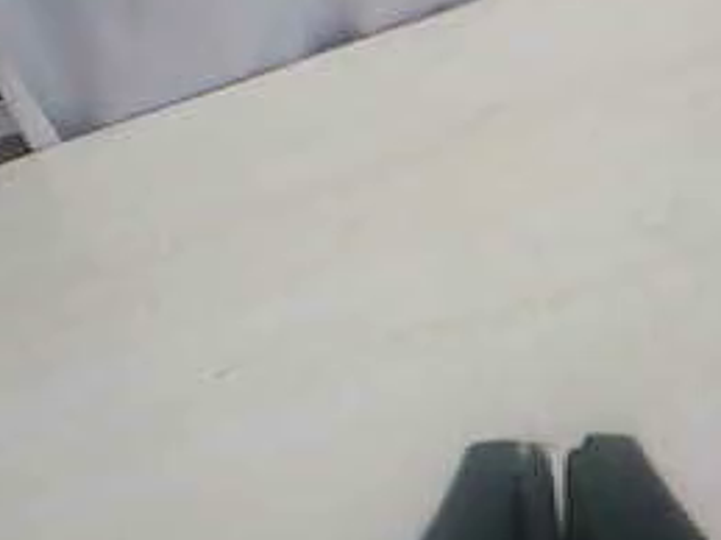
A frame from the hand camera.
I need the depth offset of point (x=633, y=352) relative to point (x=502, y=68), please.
-18.6 centimetres
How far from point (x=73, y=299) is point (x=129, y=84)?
15.9 centimetres
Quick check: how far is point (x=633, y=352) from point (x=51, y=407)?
21.7 centimetres
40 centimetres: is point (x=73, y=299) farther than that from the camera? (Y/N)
Y
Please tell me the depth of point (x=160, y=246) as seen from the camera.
58.5 centimetres
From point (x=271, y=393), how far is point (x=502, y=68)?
20.9 centimetres
